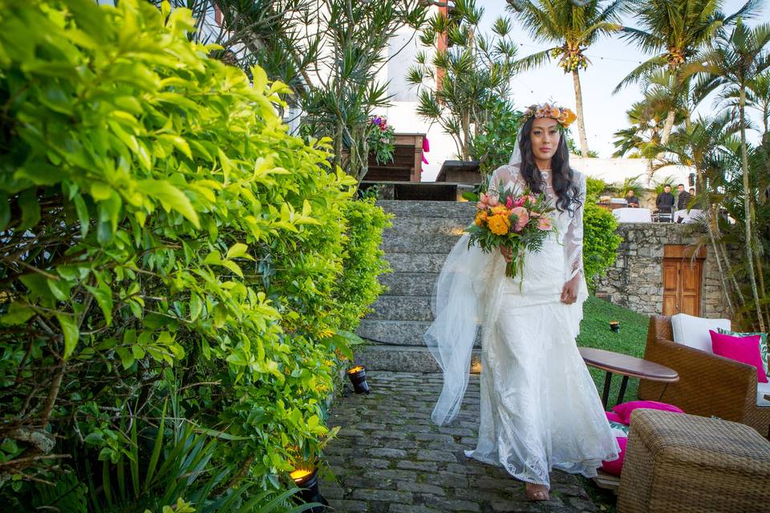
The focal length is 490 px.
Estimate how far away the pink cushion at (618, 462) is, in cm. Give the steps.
Edge pixels: (622, 436), (609, 474)
Physical size: about 24.7 cm
Apparent size = sqrt((622 - 609)^2 + (474 - 436)^2) = 40 px
Distance = focal length * physical size / apparent size = 490 * 24.7 / 40 = 302.6 cm
